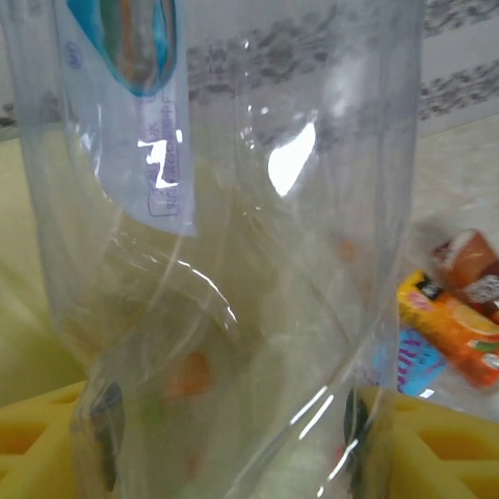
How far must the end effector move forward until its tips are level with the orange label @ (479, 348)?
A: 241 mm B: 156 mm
A
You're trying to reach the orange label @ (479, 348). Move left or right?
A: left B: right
B
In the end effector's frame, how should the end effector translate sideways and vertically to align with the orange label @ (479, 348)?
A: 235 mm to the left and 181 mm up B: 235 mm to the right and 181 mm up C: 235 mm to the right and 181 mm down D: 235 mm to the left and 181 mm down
C
